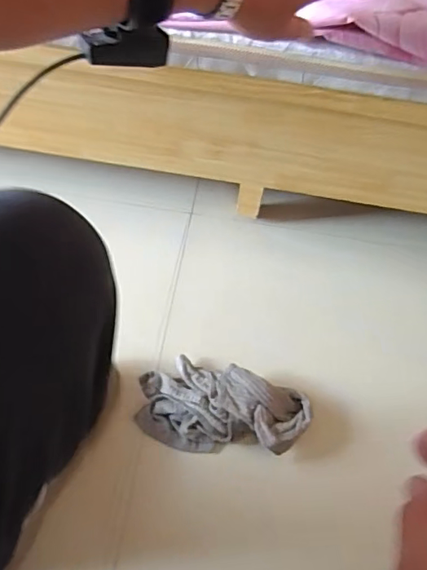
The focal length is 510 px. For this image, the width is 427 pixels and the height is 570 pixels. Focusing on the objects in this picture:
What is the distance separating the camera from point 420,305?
824mm

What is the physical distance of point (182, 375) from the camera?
751 millimetres

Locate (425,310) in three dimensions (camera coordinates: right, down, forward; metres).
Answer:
(0.341, 0.035, 0.817)

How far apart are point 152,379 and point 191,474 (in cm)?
13.9

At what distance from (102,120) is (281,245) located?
370 millimetres

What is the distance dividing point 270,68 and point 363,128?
15.5cm

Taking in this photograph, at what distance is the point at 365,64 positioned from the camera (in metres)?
0.55

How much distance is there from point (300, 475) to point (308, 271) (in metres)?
0.33

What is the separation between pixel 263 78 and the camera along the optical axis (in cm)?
58.7

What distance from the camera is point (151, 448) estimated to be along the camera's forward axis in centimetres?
72.9

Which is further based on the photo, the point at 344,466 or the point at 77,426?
the point at 344,466

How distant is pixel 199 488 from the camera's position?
717 millimetres

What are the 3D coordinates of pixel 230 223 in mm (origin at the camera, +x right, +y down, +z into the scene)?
(30, -116, 898)

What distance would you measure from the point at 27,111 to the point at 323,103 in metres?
0.42

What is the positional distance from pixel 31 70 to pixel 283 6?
0.37m

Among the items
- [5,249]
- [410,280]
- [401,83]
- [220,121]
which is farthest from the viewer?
[410,280]

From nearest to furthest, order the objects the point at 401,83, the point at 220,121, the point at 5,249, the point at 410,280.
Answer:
the point at 5,249, the point at 401,83, the point at 220,121, the point at 410,280

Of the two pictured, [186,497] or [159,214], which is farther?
[159,214]

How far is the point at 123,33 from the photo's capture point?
38.5 cm

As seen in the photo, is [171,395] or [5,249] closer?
[5,249]

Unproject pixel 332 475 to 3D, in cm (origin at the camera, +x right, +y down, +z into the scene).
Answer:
(16.0, 25.0, 70.5)

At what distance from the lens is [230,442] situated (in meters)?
0.73

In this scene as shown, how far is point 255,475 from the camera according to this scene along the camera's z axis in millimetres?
720
